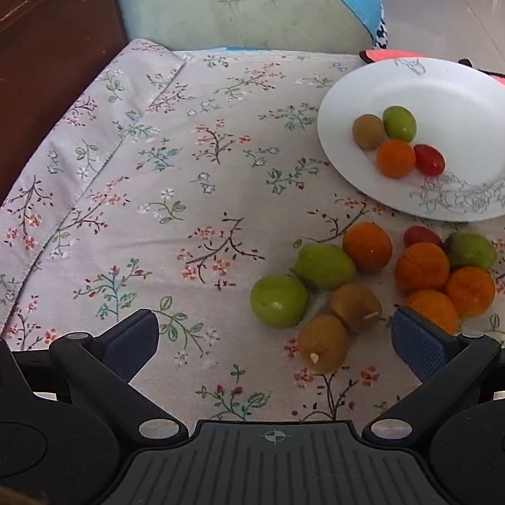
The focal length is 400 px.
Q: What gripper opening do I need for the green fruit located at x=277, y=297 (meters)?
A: 0.033 meters
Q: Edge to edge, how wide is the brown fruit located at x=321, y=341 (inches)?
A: 1.0 inches
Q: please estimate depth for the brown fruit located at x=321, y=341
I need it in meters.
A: 0.196 meters
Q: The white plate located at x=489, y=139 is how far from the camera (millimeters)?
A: 315 millimeters
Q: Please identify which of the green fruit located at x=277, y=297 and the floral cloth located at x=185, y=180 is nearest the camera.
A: The green fruit
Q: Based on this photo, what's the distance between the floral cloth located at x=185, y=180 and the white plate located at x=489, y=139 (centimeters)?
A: 26.7 centimeters
